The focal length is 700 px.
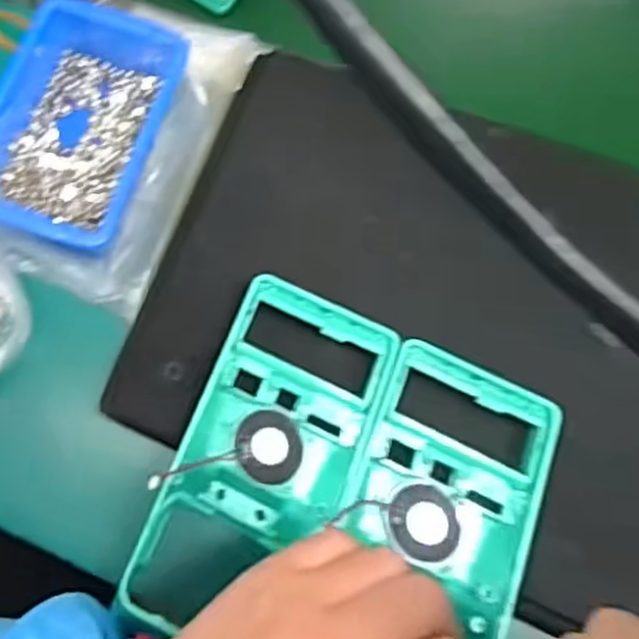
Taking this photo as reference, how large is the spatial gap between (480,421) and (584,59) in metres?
0.39

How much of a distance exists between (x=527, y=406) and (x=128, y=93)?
0.29 meters

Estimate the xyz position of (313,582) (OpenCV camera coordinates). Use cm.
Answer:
(-0.7, 9.6, 29.9)

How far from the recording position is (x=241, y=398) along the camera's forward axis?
37.6 centimetres

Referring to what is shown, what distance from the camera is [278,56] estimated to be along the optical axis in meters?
0.44

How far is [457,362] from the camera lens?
15.53 inches

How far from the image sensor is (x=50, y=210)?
1.288ft

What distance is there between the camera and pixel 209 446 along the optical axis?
37.4 centimetres

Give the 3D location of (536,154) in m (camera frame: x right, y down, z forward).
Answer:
(0.128, -0.107, 0.459)

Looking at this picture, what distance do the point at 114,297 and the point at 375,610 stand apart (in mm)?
202

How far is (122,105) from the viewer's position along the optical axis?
1.391 feet

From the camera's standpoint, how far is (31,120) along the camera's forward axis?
40.5 centimetres

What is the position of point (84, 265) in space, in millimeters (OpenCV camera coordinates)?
(-139, -32, 398)

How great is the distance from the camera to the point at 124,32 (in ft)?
1.27

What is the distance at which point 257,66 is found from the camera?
441mm
